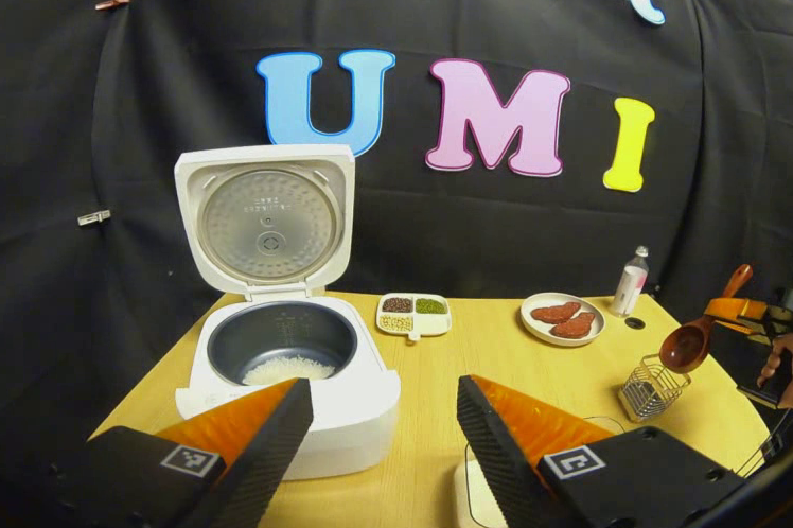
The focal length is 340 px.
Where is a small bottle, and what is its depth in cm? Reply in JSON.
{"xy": [632, 281], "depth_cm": 61.7}
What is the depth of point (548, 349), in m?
0.570
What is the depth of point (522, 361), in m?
0.542
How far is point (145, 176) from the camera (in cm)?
75.3
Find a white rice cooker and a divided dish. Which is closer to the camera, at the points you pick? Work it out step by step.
White rice cooker: pixel (345, 417), depth ≈ 25.5 cm
Divided dish: pixel (413, 314), depth ≈ 70.3 cm
Compare the depths: 25.5 < 70.3
Closer: white rice cooker
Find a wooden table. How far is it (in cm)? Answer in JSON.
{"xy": [433, 381], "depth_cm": 50.4}
